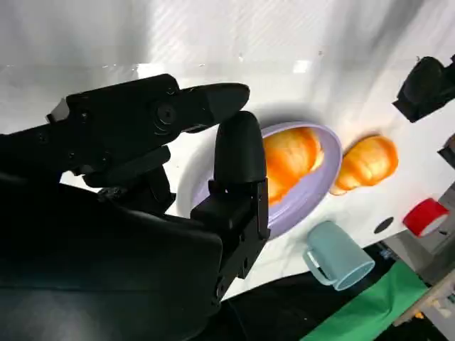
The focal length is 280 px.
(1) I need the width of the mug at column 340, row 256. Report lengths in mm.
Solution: The width of the mug at column 340, row 256 is 113 mm.
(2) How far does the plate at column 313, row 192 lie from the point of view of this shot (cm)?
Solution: Seen from the camera, the plate at column 313, row 192 lies at a depth of 37.2 cm.
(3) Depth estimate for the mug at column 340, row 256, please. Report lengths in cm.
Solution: Seen from the camera, the mug at column 340, row 256 lies at a depth of 44.1 cm.
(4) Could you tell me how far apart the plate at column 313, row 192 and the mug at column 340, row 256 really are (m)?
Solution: Taking depth into account, the plate at column 313, row 192 and the mug at column 340, row 256 are 0.144 m apart.
